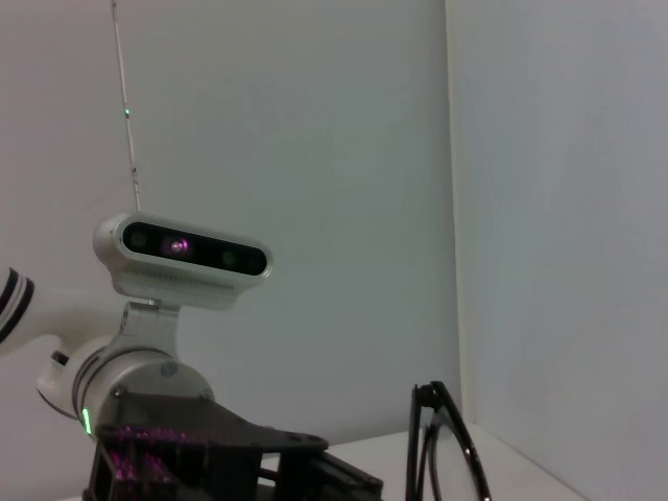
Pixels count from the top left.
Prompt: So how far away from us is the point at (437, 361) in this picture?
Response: ~31.2 inches

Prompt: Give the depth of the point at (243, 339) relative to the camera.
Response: ~29.7 inches

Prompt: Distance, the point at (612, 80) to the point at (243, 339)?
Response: ~18.8 inches

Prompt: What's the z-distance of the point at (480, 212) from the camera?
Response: ~28.2 inches

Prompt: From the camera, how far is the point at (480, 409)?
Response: ~29.3 inches

